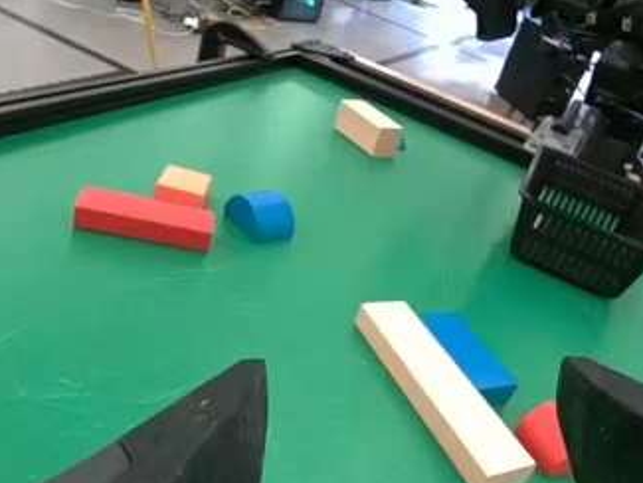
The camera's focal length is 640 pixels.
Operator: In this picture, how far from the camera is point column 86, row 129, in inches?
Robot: Around 18.7 in.
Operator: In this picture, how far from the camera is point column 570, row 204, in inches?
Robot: Around 22.4 in.
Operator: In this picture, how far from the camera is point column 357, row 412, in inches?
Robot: Around 11.6 in.
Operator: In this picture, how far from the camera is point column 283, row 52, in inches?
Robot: Around 29.4 in.
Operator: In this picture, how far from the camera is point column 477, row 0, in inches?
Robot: Around 20.4 in.
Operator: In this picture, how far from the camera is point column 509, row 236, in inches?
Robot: Around 20.3 in.
